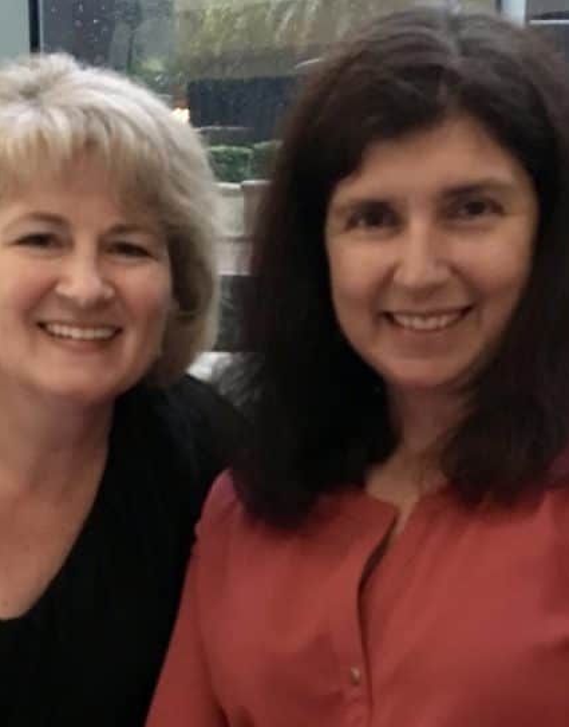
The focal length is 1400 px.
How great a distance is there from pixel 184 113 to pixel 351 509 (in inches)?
23.5

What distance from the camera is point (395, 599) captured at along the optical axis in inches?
43.5

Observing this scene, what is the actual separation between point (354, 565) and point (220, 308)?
0.42 meters

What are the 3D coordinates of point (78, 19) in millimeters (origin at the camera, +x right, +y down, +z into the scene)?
(-425, -704, 2934)

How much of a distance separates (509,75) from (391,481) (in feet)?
1.14

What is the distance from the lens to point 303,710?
1.13 metres

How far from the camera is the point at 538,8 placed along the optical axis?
7.27 feet

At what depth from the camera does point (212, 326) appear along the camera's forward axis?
151cm

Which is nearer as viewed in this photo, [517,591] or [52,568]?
[517,591]

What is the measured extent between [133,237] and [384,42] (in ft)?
1.09

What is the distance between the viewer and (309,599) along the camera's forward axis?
115 cm

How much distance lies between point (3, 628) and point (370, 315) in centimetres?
48

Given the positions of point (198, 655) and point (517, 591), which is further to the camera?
point (198, 655)

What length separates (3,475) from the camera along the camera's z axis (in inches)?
55.3

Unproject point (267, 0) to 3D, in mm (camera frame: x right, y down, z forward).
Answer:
(-32, -643, 2556)

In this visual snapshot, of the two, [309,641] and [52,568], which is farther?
[52,568]

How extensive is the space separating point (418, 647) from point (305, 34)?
1617 mm

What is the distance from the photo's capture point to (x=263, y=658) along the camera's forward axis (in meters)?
1.15

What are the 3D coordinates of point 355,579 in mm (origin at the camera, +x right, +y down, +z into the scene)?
(58, 175, 1124)

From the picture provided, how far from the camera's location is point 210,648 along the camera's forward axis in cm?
122

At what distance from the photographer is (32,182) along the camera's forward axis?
131 centimetres
